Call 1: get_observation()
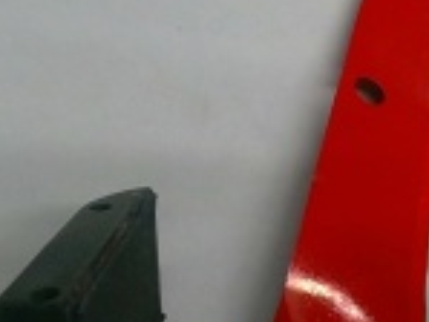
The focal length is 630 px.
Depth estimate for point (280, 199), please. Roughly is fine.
Approximately 13 centimeters.
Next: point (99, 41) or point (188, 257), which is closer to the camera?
Should be point (188, 257).
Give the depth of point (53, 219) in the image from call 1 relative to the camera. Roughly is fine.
12 centimeters.
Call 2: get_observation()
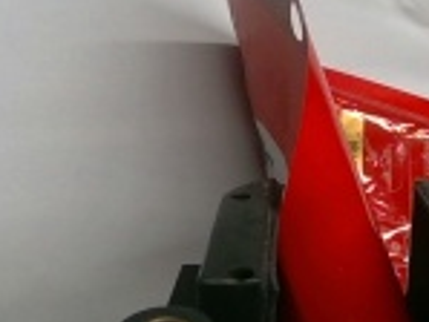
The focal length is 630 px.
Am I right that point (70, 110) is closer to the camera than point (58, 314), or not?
no
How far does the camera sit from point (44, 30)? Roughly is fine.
Its depth is about 19 centimeters.
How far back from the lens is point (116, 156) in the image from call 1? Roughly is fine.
Estimated at 13 centimeters.
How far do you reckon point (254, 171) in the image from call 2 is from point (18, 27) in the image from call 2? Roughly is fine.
Somewhere around 8 centimeters.
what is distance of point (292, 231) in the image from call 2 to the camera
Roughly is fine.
I'd say 10 centimeters.
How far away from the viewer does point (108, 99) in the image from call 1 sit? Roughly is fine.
Roughly 13 centimeters.
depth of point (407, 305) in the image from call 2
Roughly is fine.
Somewhere near 9 centimeters.
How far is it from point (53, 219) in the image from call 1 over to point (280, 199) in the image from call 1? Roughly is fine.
Looks like 5 centimeters.
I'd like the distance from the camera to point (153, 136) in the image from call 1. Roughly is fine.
Roughly 13 centimeters from the viewpoint.
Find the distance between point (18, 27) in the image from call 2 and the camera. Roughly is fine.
About 19 centimeters from the camera.
